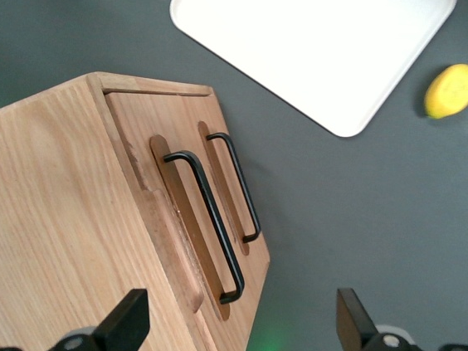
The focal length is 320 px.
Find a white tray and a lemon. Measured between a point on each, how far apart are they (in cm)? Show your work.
White tray: pixel (322, 44), depth ≈ 50.4 cm
Lemon: pixel (452, 91), depth ≈ 45.9 cm
Difference across the image ≈ 20.0 cm
Depth difference = 50.4 - 45.9 = 4.5 cm
Straight-line distance = √(difference across the image² + depth difference²) = √(20.0² + 4.5²) = 20.5 cm
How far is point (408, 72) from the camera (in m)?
0.50
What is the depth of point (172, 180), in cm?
31.2
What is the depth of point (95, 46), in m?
0.57
